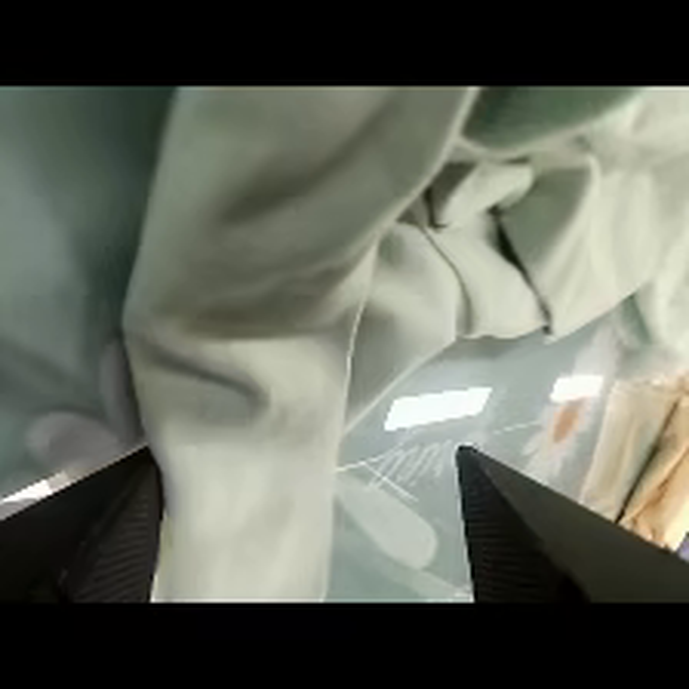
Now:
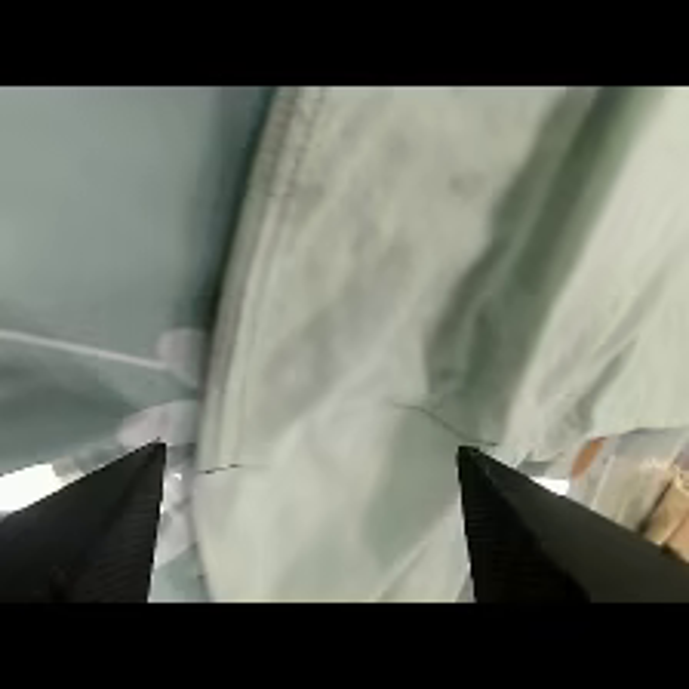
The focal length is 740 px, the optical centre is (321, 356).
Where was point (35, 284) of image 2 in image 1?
out of view
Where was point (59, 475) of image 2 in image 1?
out of view
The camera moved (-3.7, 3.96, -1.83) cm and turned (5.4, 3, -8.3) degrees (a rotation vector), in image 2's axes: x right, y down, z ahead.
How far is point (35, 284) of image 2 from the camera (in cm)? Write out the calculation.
In image 1: out of view, so can't triangulate
Depth by eye ≈ 14.0 cm
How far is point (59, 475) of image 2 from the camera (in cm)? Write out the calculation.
In image 1: out of view, so can't triangulate
Depth by eye ≈ 16.6 cm
